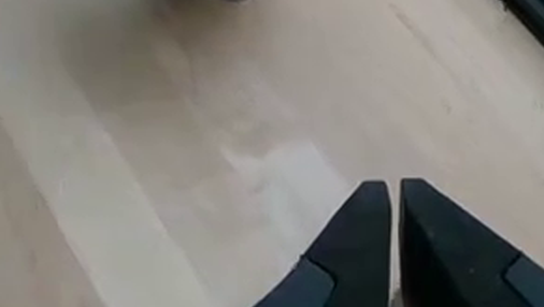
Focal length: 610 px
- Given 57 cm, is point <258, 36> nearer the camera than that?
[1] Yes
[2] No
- [1] Yes
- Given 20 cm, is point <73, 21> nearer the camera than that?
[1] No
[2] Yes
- [1] No
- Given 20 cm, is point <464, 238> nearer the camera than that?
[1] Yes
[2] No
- [1] Yes
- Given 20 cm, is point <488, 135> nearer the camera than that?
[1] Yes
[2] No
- [2] No
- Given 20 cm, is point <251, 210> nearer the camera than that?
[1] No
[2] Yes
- [1] No
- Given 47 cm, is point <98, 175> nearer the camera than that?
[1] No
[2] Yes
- [2] Yes
